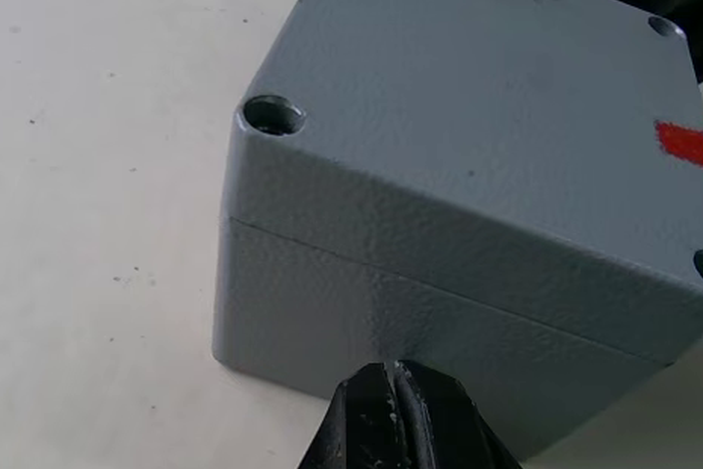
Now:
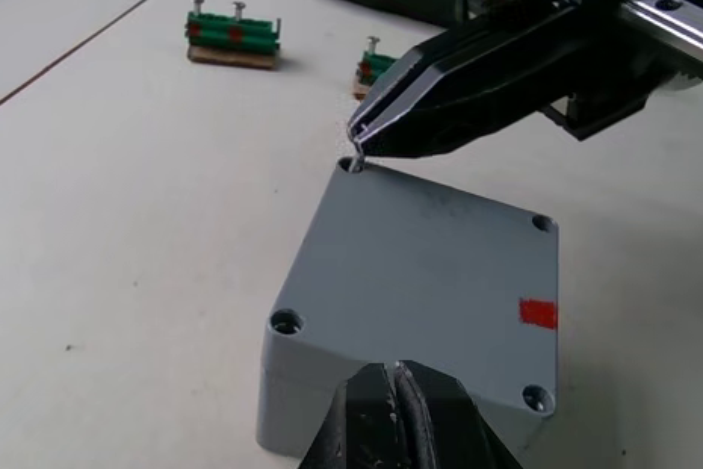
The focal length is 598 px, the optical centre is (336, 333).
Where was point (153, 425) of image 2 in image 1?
[51, 328]
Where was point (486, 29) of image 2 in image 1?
out of view
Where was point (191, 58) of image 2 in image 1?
out of view
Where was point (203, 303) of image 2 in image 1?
[139, 157]
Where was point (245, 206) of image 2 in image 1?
[206, 37]
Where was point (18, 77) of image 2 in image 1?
out of view
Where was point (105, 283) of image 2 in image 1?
out of view
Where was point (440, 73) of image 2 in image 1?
out of view
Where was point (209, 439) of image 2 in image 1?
[141, 351]
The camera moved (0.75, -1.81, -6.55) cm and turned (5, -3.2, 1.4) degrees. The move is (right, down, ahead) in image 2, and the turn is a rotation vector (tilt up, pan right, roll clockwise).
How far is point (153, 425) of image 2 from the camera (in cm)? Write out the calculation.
Match in image 1: (51, 328)
Lens distortion: small
With the camera's turn undone = (51, 328) rotated by (-5, 3.2, -1.4) degrees = (91, 386)
Disparity in x = 91 - 153 = -62 px
Pixels from centre = 91 - 336 = -245 px
Depth = (focal length * move right - pixels from centre * move ahead) / disparity = (598 * 0.75 - (-245) * (-6.55)) / (-62) = (448.5 - 1604.75) / (-62) = -1156.25 / (-62) = 18.6 cm
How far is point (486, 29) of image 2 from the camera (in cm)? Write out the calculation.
Match in image 1: out of view, so can't triangulate
Depth by eye ~ 17.1 cm
